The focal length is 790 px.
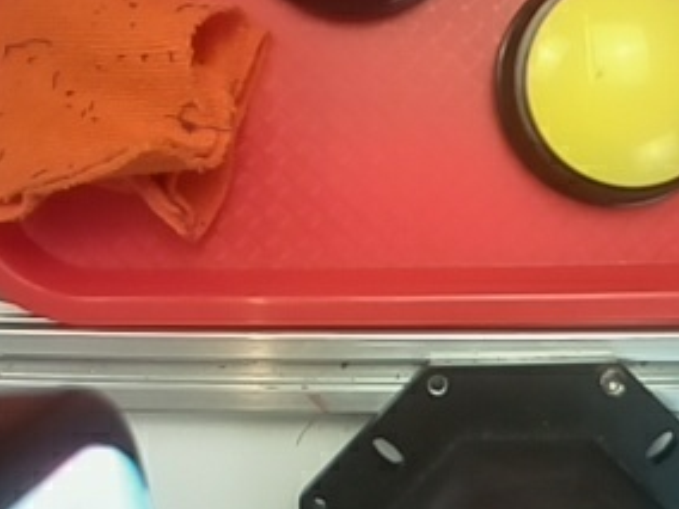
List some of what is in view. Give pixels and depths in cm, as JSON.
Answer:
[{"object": "rag", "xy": [84, 92], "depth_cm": 27.9}]

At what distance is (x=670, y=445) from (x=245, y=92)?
193 millimetres

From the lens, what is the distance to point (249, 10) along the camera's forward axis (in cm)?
29.5

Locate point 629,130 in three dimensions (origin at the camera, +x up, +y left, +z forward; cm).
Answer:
(4.1, -9.8, 25.7)

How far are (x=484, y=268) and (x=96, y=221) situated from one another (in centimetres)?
14.7

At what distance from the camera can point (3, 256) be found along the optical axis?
1.002ft

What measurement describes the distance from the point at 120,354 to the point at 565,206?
0.17 meters

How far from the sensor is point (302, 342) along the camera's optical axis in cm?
30.3

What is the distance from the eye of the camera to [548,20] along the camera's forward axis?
258 mm

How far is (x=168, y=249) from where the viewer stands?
0.31 metres

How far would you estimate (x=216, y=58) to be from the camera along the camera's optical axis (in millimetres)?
281

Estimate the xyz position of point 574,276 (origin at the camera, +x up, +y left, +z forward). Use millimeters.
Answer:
(-9, -86, 288)

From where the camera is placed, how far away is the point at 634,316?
0.28 meters

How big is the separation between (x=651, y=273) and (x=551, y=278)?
0.04 meters

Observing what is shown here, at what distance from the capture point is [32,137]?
10.91 inches
